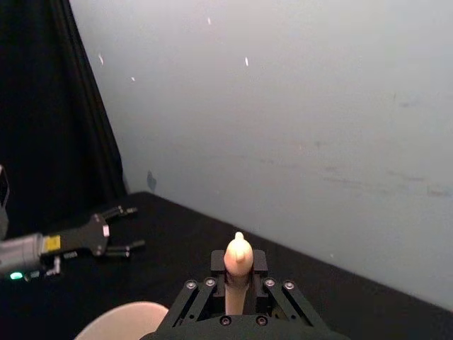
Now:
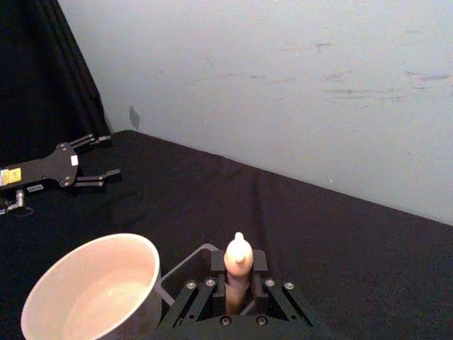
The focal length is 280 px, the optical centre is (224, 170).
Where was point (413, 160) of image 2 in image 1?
[402, 244]
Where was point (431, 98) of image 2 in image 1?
[411, 194]
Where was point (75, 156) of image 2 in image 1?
[107, 227]
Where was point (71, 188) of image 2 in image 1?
[101, 256]
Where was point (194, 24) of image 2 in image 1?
[212, 113]
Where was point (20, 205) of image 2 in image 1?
[58, 271]
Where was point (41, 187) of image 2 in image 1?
[75, 254]
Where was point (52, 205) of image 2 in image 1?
[72, 265]
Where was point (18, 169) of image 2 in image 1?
[58, 237]
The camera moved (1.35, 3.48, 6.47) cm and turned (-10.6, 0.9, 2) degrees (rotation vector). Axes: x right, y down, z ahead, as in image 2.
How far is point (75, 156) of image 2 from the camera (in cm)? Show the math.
Match in image 1: (107, 227)
Lens distortion: small
With the camera's turn undone = (107, 227) rotated by (10.6, -0.9, -2) degrees = (105, 179)
Shift in x = 105 - 75 = 30 px
Pixels from centre = 105 - 224 = -119 px
Depth = (focal length * move right - pixels from centre * move ahead) / shift = (280 * 1.35 - (-119) * 6.47) / 30 = (378 - (-769.93)) / 30 = 1147.93 / 30 = 38.3 cm
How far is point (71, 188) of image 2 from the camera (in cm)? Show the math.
Match in image 1: (101, 256)
Lens distortion: small
With the camera's turn undone = (101, 256) rotated by (10.6, -0.9, -2) degrees = (103, 206)
Shift in x = 103 - 71 = 32 px
Pixels from centre = 103 - 224 = -121 px
Depth = (focal length * move right - pixels from centre * move ahead) / shift = (280 * 1.35 - (-121) * 6.47) / 32 = (378 - (-782.87)) / 32 = 1160.87 / 32 = 36.3 cm
